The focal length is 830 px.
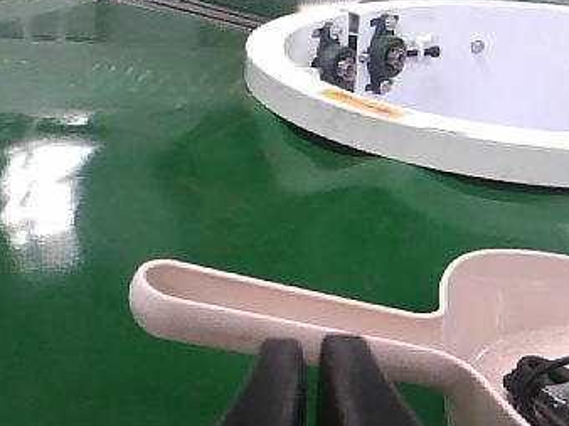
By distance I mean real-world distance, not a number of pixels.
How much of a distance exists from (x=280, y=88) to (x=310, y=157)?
9.4 cm

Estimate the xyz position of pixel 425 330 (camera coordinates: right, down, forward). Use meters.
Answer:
(0.054, 0.046, 0.323)

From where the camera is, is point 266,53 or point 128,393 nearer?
point 128,393

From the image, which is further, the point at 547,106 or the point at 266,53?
the point at 547,106

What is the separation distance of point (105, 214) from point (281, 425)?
0.477m

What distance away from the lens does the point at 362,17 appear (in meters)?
1.052

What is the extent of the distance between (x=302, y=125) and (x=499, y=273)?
0.333 m

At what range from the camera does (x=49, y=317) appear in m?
0.439

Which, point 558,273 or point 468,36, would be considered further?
point 468,36

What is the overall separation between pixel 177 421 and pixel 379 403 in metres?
0.283

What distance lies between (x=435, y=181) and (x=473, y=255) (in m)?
0.244

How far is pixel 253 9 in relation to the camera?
4.079ft

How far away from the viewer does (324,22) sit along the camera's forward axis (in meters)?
0.992

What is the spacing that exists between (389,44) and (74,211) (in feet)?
2.051

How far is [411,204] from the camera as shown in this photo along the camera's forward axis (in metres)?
0.593

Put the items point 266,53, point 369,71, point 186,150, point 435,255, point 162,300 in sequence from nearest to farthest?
point 162,300, point 435,255, point 186,150, point 266,53, point 369,71

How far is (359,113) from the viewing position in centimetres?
66.1

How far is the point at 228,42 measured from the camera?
39.99 inches

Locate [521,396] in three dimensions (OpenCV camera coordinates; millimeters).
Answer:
(102, 79, 361)

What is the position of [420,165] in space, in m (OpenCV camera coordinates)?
(0.106, -0.037, 0.648)

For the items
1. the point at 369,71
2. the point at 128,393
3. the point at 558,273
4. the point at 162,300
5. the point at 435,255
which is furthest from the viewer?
the point at 369,71

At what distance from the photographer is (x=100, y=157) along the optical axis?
2.126 feet

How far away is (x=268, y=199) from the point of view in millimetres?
592
